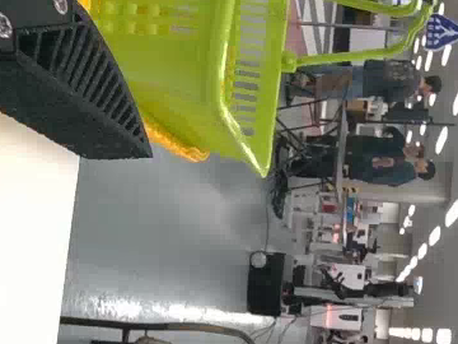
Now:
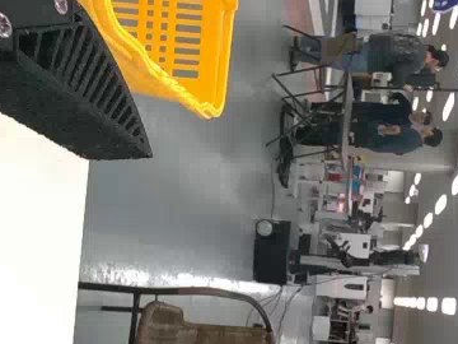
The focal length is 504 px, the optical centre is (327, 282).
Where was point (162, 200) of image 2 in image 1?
[155, 233]
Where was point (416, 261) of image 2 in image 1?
[411, 293]
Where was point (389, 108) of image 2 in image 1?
[384, 142]
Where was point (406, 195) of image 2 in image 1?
[400, 226]
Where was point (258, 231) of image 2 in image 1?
[252, 262]
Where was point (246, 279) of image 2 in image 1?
[239, 311]
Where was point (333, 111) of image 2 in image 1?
[328, 144]
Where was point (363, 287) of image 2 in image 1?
[357, 317]
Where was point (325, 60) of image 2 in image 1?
[320, 95]
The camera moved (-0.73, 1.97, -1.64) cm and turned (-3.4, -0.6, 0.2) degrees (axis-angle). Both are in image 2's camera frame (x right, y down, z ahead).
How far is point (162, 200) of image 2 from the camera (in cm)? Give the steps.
Match in image 1: (155, 233)
Lens distortion: small
Without the rotation = (155, 233) rotated by (3.4, 0.6, -0.2) degrees = (159, 203)
Parallax in x = 159 − 162 = -3 px, too small to triangulate
Depth by eye ≈ 254.8 cm
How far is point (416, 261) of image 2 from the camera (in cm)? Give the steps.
Match in image 1: (411, 293)
Lens distortion: small
Without the rotation = (411, 293) rotated by (3.4, 0.6, -0.2) degrees = (416, 263)
Parallax in y = 263 − 261 = 2 px, too small to triangulate
Depth by eye ≈ 469.4 cm
